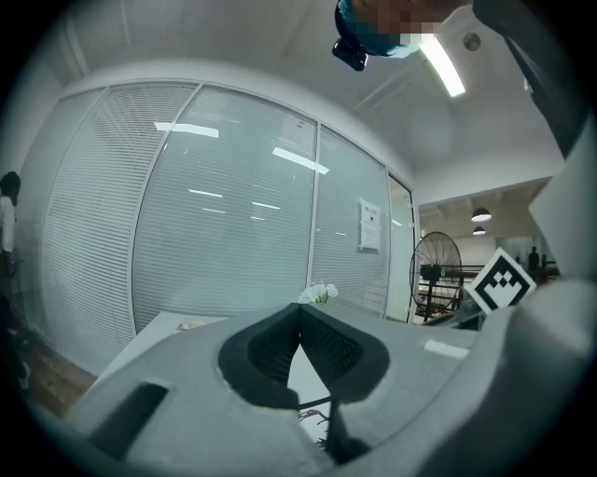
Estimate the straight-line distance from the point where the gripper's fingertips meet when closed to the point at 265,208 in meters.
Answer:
0.804

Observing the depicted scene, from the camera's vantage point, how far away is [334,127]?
1.199 m

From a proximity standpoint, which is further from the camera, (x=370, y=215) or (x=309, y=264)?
(x=370, y=215)

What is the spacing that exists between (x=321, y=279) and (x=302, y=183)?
70.9cm

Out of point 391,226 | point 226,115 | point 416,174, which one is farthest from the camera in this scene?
point 416,174

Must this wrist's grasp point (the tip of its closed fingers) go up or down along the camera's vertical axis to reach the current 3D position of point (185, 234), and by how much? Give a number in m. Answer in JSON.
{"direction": "up", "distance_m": 0.067}

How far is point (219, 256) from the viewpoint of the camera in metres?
0.714

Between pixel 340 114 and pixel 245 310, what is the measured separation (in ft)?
7.007

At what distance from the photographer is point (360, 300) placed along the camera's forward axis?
3.894ft

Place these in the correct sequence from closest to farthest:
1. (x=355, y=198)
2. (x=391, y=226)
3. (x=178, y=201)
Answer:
(x=178, y=201), (x=355, y=198), (x=391, y=226)

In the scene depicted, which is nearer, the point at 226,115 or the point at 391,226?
the point at 226,115

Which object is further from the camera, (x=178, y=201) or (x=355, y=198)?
(x=355, y=198)

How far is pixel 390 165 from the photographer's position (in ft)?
5.566

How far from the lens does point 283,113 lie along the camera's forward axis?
3.144ft

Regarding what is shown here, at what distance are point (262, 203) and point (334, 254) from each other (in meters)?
0.652

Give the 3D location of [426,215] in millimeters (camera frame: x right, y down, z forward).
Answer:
(2419, -401, 2105)

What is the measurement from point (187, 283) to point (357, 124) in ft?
7.625

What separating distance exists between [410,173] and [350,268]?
240.5cm

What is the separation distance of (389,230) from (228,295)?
67.11 inches

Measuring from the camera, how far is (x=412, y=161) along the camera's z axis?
2.182m

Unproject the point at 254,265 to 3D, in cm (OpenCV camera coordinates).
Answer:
(-26.1, 17.2, 79.5)

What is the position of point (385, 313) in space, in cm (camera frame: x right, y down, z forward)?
(100.0, 88.5, 135.1)

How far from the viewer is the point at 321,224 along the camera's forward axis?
1033 mm

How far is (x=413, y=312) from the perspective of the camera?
178.4cm

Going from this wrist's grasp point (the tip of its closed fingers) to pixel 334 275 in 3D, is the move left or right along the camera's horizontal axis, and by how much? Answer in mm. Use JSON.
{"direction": "right", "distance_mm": 270}

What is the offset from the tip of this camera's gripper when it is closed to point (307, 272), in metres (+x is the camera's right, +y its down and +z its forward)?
(0.051, 0.191, 0.833)

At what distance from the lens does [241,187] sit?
2.588 feet
